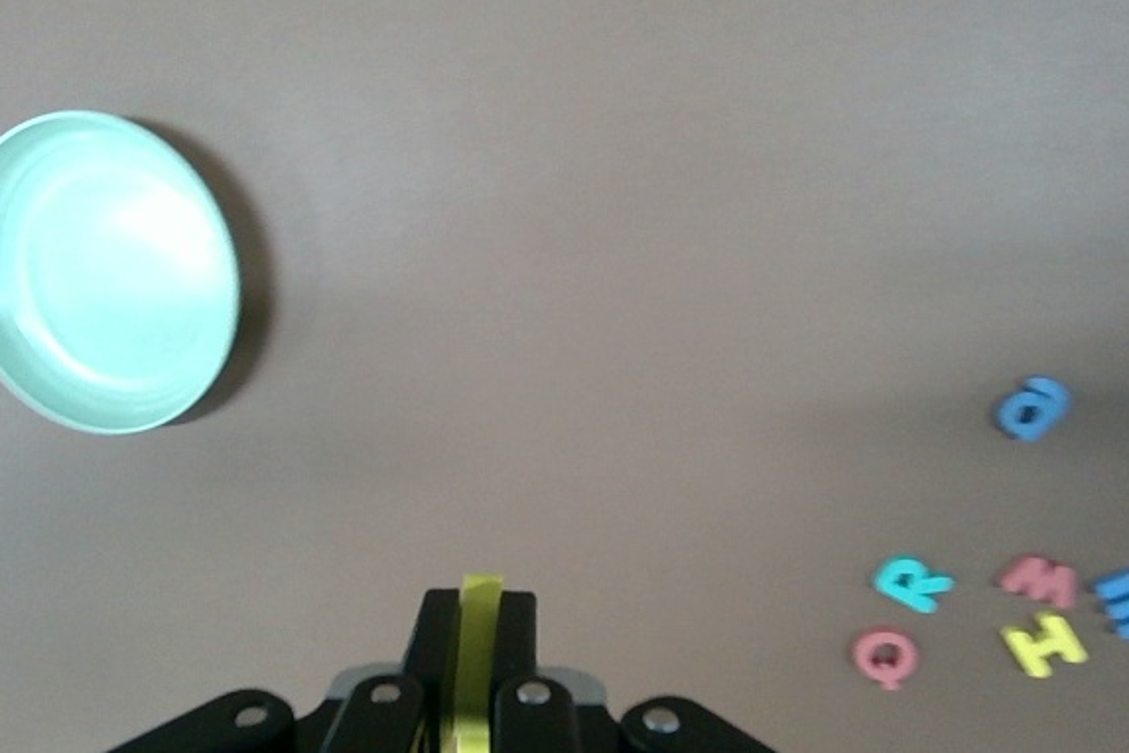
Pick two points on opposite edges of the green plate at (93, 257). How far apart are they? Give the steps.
Real size ~ 20.0 cm
Edge pixels: (21, 124), (169, 421)
Apparent size = sqrt((169 - 21)**2 + (421 - 124)**2) = 332 px
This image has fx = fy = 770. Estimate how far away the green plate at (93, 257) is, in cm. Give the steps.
Depth = focal length * real size / apparent size = 770 * 20.0 / 332 = 46.4 cm
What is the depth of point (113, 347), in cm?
50.3
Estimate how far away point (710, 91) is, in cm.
40.7
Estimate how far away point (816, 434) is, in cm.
43.6
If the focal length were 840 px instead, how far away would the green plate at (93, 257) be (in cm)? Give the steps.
Depth = focal length * real size / apparent size = 840 * 20.0 / 332 = 50.6 cm
